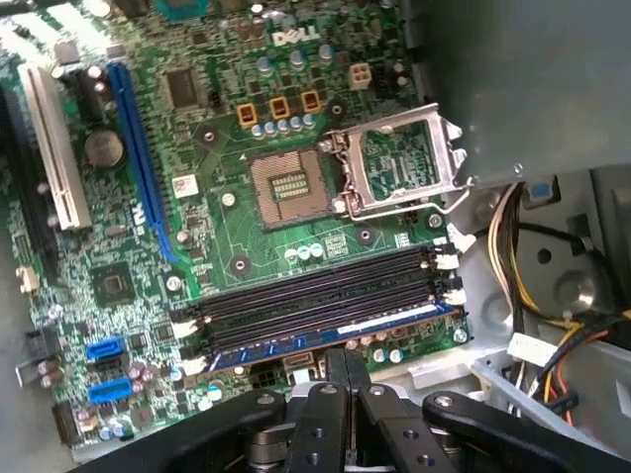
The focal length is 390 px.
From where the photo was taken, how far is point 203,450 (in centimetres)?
8.8

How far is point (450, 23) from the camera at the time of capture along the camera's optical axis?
19.6 cm

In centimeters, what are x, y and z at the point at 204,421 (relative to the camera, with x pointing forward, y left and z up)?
(9.5, 2.7, -4.5)

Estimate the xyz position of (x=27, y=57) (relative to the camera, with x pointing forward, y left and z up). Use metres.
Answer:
(0.212, 0.156, 0.097)

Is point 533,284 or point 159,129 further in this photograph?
point 533,284

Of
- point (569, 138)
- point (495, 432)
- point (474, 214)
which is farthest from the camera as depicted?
point (474, 214)

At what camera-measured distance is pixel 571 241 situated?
0.825 ft

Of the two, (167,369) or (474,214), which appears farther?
(474,214)

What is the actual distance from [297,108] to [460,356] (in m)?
0.183

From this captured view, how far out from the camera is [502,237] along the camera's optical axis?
0.237m

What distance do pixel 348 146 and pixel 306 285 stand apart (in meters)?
0.082

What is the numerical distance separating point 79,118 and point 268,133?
10.3cm

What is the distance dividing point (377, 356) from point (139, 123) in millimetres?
187

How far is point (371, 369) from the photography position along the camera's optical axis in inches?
9.21

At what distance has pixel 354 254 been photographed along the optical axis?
230 millimetres

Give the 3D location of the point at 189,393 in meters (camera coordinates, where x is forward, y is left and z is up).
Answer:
(0.225, 0.073, -0.091)

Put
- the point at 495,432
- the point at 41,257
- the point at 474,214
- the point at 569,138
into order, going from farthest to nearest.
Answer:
1. the point at 474,214
2. the point at 41,257
3. the point at 569,138
4. the point at 495,432

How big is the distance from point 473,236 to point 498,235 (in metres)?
0.015

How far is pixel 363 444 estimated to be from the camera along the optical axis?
108mm

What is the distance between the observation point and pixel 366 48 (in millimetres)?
227

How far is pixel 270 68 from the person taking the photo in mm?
219

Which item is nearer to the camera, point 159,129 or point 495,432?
point 495,432

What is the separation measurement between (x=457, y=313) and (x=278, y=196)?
0.418 feet
